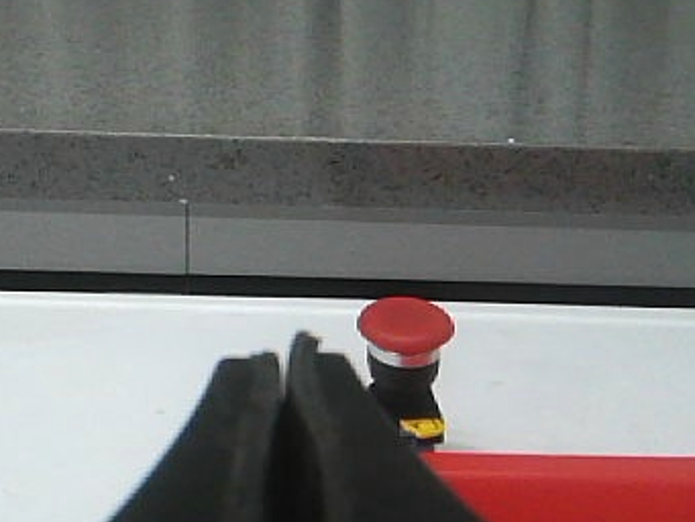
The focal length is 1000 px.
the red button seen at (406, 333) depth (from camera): 397 millimeters
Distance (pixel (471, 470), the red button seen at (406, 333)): 56 millimeters
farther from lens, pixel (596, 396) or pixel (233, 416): pixel (596, 396)
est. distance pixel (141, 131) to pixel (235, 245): 86 millimeters
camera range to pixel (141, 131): 529 millimeters
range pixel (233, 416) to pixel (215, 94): 513 millimeters
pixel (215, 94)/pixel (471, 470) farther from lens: pixel (215, 94)
